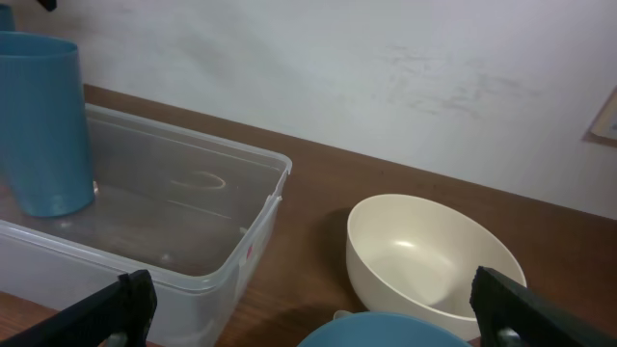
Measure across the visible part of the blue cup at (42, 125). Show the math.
True size ≈ 17.8 cm
Endpoints: (37, 35), (49, 216)
Size in pixels = √((49 − 37)² + (216 − 35)²) = 181 px
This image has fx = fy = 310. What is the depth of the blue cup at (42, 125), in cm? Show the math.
Depth = focal length × true size ÷ size in pixels = 310 × 17.8 ÷ 181 = 30.5 cm
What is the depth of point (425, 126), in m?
0.58
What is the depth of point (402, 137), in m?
0.59
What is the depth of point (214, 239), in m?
0.35
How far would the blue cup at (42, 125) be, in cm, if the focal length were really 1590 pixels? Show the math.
Depth = focal length × true size ÷ size in pixels = 1590 × 17.8 ÷ 181 = 156.4 cm
